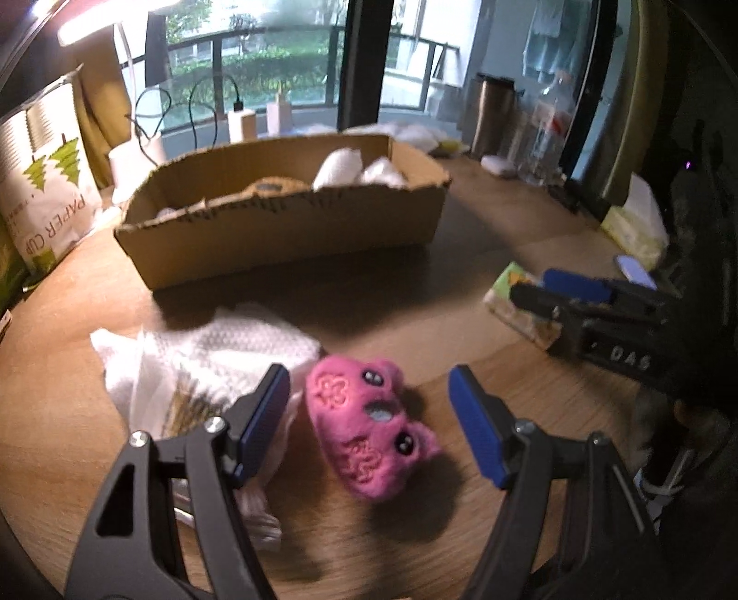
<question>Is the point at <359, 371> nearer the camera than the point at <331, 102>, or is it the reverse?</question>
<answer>the point at <359, 371></answer>
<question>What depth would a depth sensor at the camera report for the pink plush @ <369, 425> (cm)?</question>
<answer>11.3 centimetres</answer>
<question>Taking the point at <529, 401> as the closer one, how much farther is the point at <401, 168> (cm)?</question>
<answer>12.2 centimetres</answer>
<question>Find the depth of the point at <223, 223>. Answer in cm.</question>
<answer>16.4 centimetres</answer>
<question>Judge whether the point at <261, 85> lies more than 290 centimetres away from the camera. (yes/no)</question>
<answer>no</answer>
